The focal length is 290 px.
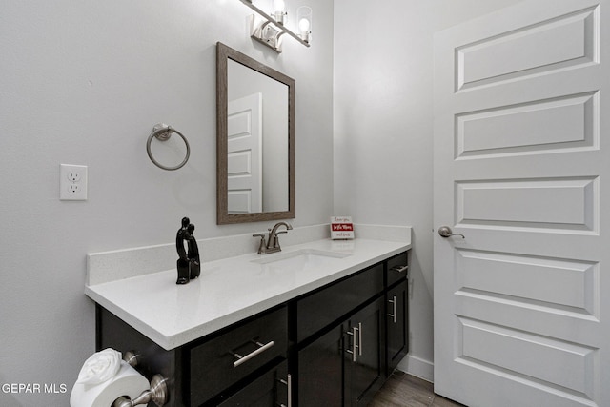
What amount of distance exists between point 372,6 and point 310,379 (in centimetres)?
232

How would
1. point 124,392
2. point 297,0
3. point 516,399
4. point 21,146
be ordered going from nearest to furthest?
point 124,392 → point 21,146 → point 516,399 → point 297,0

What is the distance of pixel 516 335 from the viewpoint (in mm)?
1448

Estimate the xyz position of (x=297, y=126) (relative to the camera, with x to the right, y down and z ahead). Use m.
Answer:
(-0.05, -0.51, 1.92)

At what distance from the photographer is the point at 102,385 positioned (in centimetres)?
69

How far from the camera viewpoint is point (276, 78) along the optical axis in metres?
1.71

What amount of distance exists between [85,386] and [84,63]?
0.98m

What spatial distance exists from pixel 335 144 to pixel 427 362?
5.31 feet

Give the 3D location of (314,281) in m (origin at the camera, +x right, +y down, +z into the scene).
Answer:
(0.03, 0.28, 1.05)

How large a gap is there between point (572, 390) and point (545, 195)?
0.89 metres

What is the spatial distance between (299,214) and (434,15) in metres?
1.51

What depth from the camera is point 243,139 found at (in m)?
1.51

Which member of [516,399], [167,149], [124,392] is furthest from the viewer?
[516,399]

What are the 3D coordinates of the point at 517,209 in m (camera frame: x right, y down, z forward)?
(1.05, 0.03, 1.43)

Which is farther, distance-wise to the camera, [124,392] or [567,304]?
[567,304]

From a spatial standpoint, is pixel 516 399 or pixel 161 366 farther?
pixel 516 399

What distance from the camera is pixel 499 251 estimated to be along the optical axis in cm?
148

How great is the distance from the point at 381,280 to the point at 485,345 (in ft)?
2.05

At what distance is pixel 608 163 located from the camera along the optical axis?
122 centimetres

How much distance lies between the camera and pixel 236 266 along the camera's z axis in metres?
1.28

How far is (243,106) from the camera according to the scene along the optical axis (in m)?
1.51

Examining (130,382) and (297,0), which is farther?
(297,0)

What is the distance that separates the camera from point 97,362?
0.71 m
